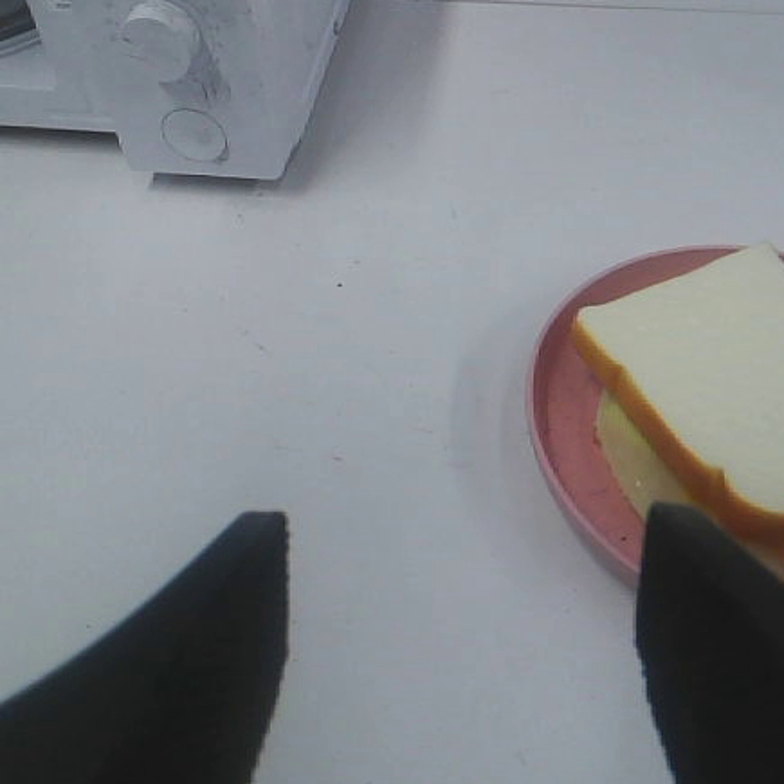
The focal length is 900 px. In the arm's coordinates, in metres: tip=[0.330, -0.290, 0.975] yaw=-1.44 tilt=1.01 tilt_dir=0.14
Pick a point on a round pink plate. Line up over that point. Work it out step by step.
Round pink plate: pixel (566, 415)
Where the gripper would land: below the picture
Error right in the picture ~ 0.052 m
Error up in the picture ~ 0.176 m
Picture right, in the arm's axes = (cos(yaw), sin(yaw)) = (cos(-1.44), sin(-1.44)) = (0.130, -0.991)
Picture up, in the arm's axes = (-sin(yaw), cos(yaw)) = (0.991, 0.130)
Move = error right * picture right + error up * picture up = 0.052 * (0.130, -0.991) + 0.176 * (0.991, 0.130) = (0.181, -0.029) m
Target = tip + move = (0.330, -0.290) + (0.181, -0.029) = (0.511, -0.319) m
Length of the move = sqrt(0.181**2 + (-0.029)**2) = 0.183 m
Lined up already (within 0.02 m)? 0.183 >= 0.02, so no
